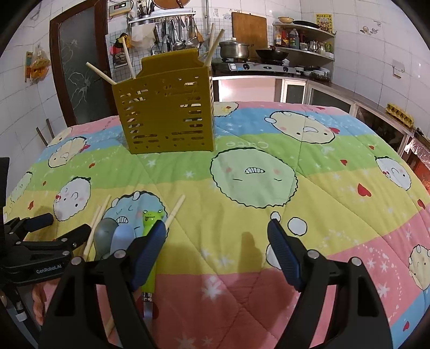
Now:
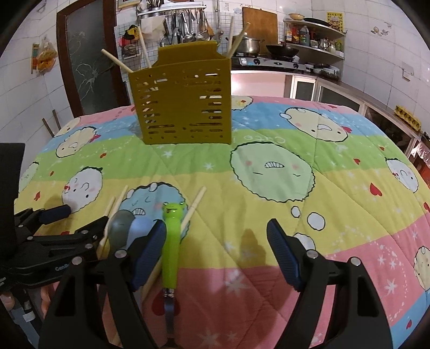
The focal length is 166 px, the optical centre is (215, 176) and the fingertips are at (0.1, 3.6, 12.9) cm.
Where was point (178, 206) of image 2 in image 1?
[156, 214]
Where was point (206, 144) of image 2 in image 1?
[188, 152]
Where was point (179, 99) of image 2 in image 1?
[161, 109]
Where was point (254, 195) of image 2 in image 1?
[233, 201]
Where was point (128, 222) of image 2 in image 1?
[112, 229]
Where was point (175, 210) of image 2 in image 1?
[152, 218]
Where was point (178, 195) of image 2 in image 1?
[159, 204]
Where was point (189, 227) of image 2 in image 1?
[168, 234]
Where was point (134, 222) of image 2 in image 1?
[117, 230]
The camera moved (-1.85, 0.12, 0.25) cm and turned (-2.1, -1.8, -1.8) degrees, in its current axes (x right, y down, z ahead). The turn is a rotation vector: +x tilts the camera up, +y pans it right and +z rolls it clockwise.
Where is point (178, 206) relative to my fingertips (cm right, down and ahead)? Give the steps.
Match in image 1: (156, 214)
Lens distortion: too large to triangulate
Depth: about 14.7 cm
Right of the camera: about -3.4 cm
Down from the camera: about 2.8 cm
Offset = (right, down, depth) - fingertips = (-3.4, 2.8, 14.7) - (0.1, 3.6, 12.9) = (-3.5, -0.8, 1.8) cm
Would closing now pinch that exact spot? no
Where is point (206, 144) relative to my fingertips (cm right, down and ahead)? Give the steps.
Match in image 1: (188, 152)
Lens distortion: small
Corrected for the turn = (188, 152) rotated by (2.1, 1.8, 1.8) degrees = (194, 145)
Parallax in x = 194 - 206 = -12 px
Pixels from centre = 194 - 215 = -21 px
Depth = (focal length * move right - pixels from centre * move ahead) / parallax = (166 * (-1.85) - (-21) * 0.25) / (-12) = (-307.1 - (-5.25)) / (-12) = -301.85 / (-12) = 25.2 cm
Right of the camera = (x - centre x) * depth / focal length = (206 - 215) * 25.2 / 166 = -1.4 cm
Down from the camera = (y - centre y) * depth / focal length = (144 - 176) * 25.2 / 166 = -4.9 cm
Offset = (right, down, depth) - fingertips = (-1.4, -4.9, 25.2) - (0.1, 3.6, 12.9) = (-1.5, -8.5, 12.3) cm
Would closing now pinch that exact spot? no
